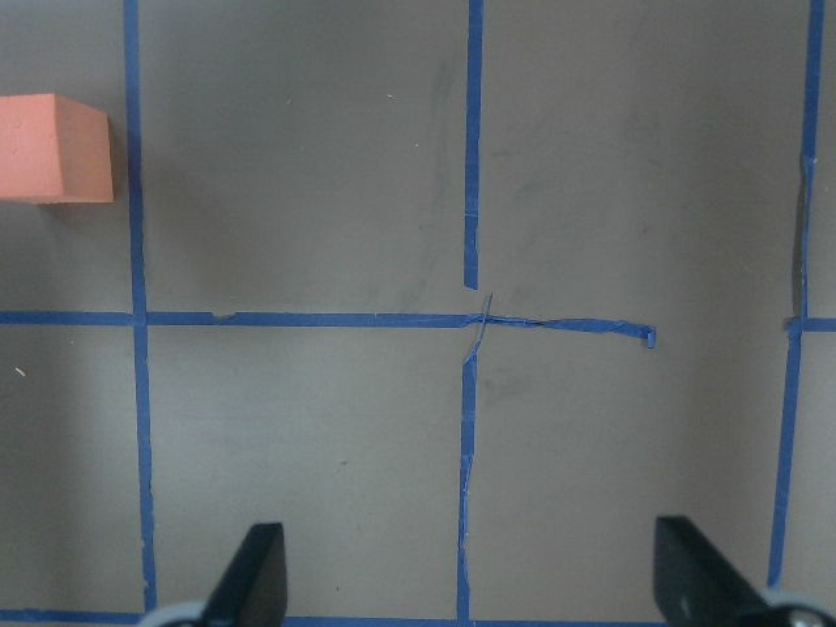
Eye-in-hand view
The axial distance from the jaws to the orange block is 22.7 centimeters.
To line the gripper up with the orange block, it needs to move 24.1 centimeters to the left.
